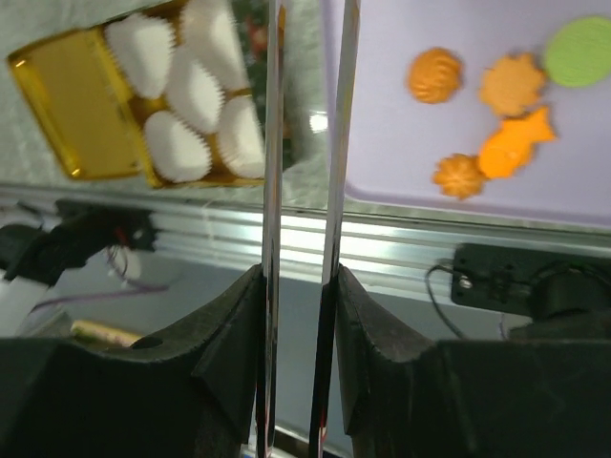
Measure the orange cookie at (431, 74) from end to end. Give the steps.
Physical size ≈ 4.0 cm
Edges: (415, 60), (453, 93)
Size in pixels = √((453 - 415)² + (93 - 60)²) = 50 px
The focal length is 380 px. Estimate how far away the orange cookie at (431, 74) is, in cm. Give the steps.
Distance from the camera = focal length · physical size / size in pixels = 380 · 4.0 / 50 = 30.4 cm
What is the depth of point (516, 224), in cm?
33.6
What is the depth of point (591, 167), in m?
0.289
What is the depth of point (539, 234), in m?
0.333
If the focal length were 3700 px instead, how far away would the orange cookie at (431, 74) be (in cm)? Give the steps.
Distance from the camera = focal length · physical size / size in pixels = 3700 · 4.0 / 50 = 296.0 cm
